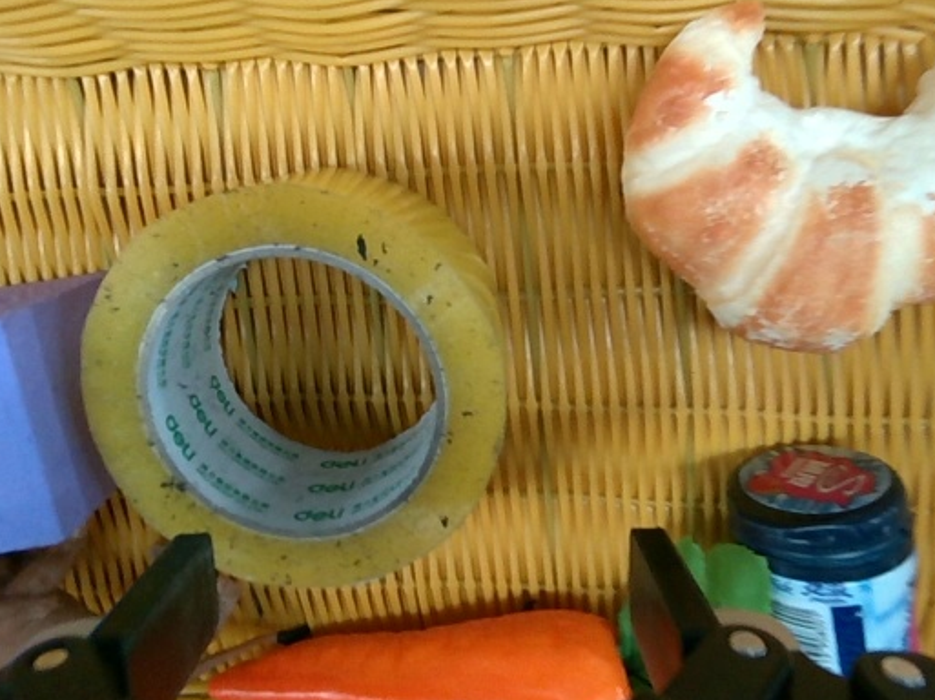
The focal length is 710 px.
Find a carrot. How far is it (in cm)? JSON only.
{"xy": [545, 662], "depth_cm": 21.6}
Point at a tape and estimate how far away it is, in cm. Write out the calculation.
Location: (294, 513)
Opposite edges: (91, 426), (504, 343)
Apparent span = sqrt((504 - 91)^2 + (426 - 343)^2) = 421 px
Actual span: about 11.2 cm
Distance from the camera = focal length * actual span / apparent span = 710 * 11.2 / 421 = 18.9 cm
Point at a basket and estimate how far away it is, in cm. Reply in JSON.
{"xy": [121, 48], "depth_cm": 19.7}
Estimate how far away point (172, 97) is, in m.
0.213
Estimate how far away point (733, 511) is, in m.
0.204
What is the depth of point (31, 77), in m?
0.209
